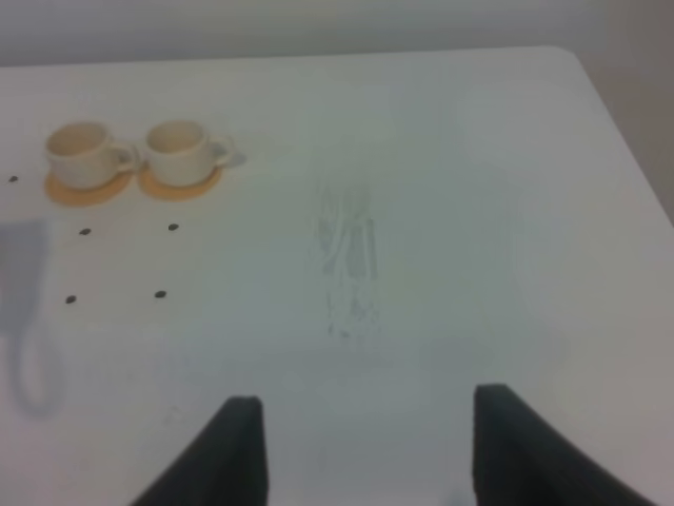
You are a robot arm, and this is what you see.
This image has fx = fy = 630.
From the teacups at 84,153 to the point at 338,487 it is 11.7 in.
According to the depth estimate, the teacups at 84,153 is 17.9 in from the camera.
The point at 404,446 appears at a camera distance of 12.5 in.
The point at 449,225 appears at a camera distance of 17.1 in.
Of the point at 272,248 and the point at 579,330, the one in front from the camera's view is the point at 579,330.
